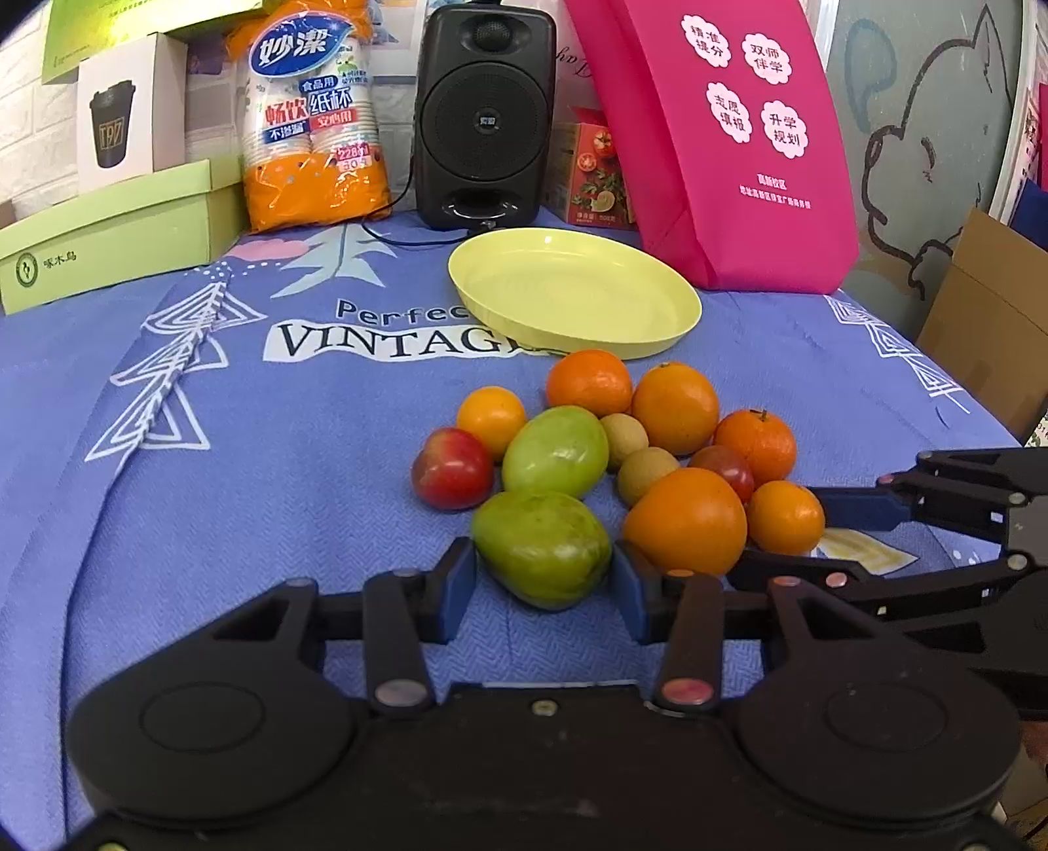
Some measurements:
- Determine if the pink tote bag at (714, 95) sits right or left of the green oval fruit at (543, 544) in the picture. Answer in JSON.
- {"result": "right"}
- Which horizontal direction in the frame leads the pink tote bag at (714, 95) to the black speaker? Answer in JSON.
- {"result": "left"}
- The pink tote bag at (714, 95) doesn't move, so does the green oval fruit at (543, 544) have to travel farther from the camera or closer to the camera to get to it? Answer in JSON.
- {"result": "farther"}
